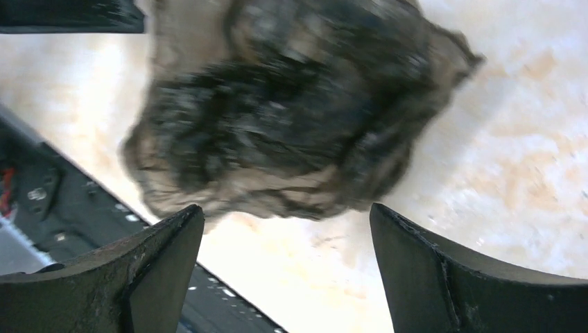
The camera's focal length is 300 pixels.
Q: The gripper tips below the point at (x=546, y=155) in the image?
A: yes
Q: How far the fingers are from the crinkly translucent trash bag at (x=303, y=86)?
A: ~0.065 m
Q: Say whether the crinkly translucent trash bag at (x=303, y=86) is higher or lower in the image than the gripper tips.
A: higher
